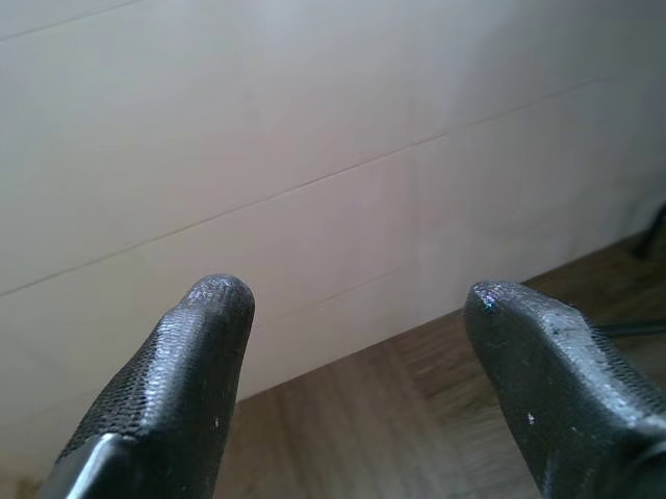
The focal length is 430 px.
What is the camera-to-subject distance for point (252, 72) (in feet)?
1.488

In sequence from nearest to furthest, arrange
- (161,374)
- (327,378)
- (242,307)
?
(161,374) → (242,307) → (327,378)

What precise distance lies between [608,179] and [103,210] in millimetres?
888

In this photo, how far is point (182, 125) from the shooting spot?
46.7cm

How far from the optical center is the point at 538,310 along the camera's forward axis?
77 millimetres

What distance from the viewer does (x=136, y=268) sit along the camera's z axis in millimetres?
584

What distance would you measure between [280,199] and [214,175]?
0.319 feet

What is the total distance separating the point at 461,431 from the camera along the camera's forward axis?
81.0 cm

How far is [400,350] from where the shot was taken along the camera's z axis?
3.034 ft

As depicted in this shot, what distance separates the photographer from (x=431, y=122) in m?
0.580

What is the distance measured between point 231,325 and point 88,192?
1.596 ft

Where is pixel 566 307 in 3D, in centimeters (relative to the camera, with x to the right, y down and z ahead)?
(4.2, 1.1, 7.7)

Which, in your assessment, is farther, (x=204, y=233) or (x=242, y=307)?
(x=204, y=233)

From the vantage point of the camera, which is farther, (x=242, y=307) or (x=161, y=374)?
(x=242, y=307)

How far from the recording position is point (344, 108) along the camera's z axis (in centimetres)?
52.0

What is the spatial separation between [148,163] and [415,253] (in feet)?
1.569

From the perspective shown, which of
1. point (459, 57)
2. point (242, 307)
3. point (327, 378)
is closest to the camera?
point (242, 307)

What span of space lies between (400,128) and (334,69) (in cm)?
13.1

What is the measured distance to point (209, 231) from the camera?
58.0 centimetres

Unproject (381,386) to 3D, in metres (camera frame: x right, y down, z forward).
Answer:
(0.093, 0.287, 0.883)

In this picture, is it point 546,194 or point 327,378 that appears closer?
point 546,194

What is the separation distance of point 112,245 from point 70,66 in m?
0.230

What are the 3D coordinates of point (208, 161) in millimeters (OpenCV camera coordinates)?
(-153, -104, 508)
